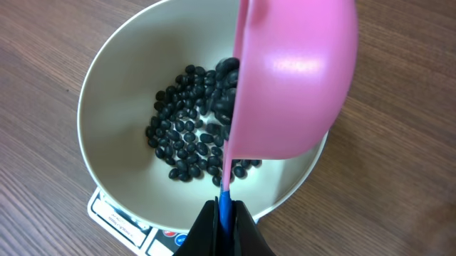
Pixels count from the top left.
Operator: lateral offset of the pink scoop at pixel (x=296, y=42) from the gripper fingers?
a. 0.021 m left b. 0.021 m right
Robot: b
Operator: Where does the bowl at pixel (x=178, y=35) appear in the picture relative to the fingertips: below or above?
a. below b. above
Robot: b
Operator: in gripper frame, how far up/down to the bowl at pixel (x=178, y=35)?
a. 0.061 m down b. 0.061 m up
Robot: b
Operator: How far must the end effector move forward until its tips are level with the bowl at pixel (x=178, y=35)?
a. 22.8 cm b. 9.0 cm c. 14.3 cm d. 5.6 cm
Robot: c
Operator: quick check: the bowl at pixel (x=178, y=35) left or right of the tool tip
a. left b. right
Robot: a
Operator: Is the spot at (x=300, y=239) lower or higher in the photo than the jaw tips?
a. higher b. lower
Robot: b
